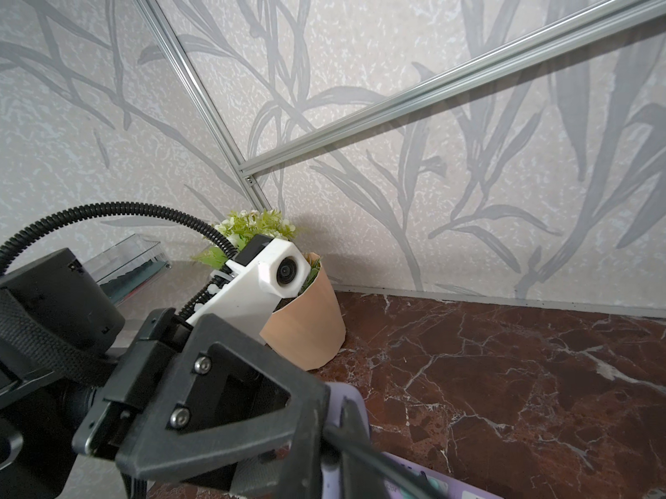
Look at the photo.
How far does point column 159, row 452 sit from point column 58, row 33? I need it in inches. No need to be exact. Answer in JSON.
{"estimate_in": 30}
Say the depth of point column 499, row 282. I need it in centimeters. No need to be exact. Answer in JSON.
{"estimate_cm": 56}
